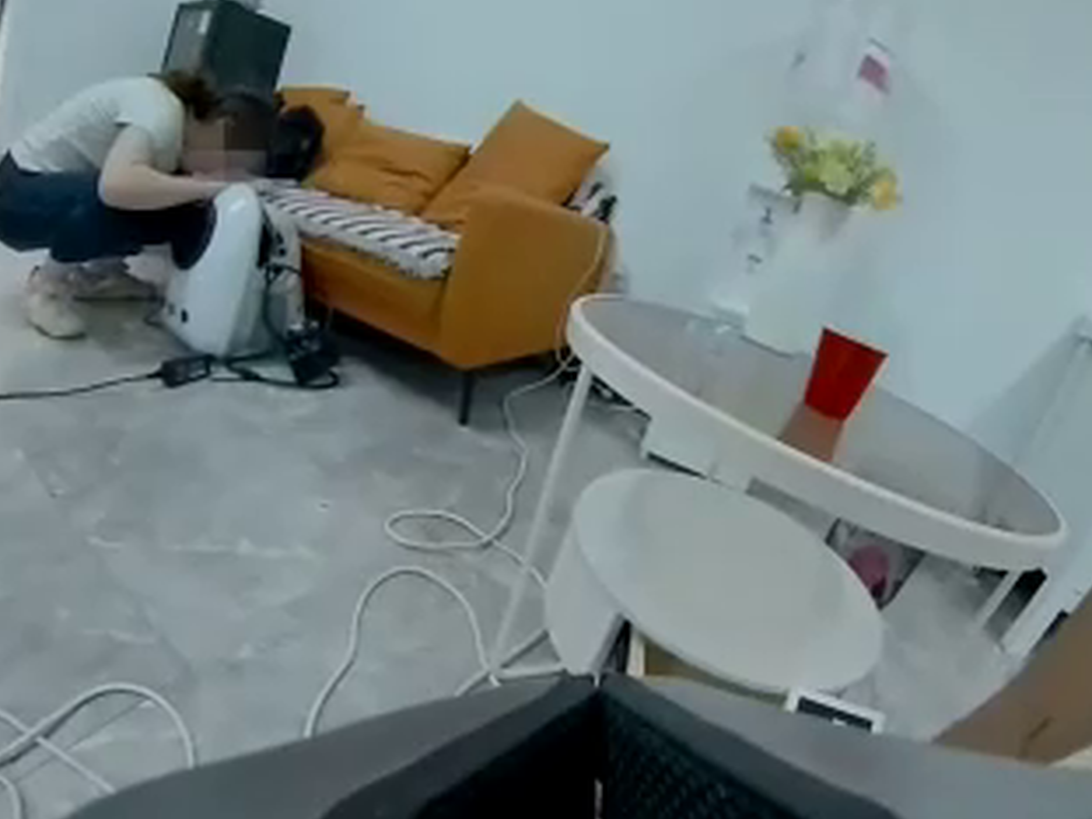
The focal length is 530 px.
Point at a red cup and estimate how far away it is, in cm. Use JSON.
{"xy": [848, 365], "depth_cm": 44.7}
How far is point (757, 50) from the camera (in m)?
1.290
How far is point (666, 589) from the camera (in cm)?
57.8
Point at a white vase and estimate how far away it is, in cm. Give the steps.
Position in the image: (796, 292)
Endpoints: (781, 347), (819, 197)
Size in the image = √((819 - 781)² + (347 - 197)²) = 155 px
True size ≈ 22.6 cm
Distance from the camera = focal length · true size / size in the image = 530 · 22.6 / 155 = 77.3 cm
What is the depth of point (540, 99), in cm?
155.4
